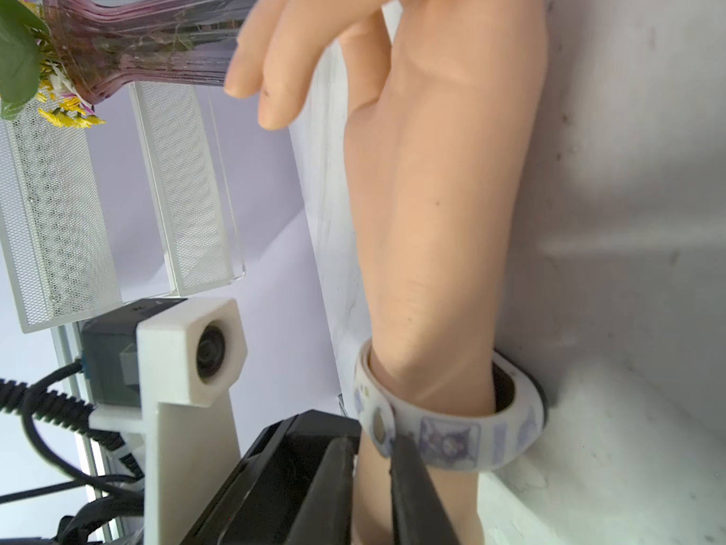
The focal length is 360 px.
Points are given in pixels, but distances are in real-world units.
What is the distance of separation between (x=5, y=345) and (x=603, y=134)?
30.32 inches

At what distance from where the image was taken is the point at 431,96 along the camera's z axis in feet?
0.24

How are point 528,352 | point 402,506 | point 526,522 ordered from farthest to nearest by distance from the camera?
point 526,522 → point 528,352 → point 402,506

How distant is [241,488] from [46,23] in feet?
1.27

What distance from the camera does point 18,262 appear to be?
0.53 meters

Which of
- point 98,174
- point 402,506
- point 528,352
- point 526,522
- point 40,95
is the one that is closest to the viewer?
point 402,506

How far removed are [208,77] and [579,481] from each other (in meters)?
0.43

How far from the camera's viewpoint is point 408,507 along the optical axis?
7.1 centimetres

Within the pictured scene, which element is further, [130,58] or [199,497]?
[130,58]

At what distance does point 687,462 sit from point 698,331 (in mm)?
28

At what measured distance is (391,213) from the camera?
93 mm

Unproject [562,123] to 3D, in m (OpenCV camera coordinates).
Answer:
(0.047, -0.033, 0.083)

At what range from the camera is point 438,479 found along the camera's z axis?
102mm

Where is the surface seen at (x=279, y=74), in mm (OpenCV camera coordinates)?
(-23, -50, 94)

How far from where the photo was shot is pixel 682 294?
0.07 metres

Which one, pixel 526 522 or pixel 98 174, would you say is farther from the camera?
pixel 98 174

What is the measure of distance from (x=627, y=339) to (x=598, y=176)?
0.117 feet

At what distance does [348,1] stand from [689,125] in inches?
2.73

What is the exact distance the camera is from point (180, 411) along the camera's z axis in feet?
0.43

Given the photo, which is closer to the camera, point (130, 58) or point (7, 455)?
point (130, 58)

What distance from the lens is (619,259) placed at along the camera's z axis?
0.08 m

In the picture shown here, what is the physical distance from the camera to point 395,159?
0.290ft

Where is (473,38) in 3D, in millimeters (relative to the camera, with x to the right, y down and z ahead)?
(21, -42, 66)
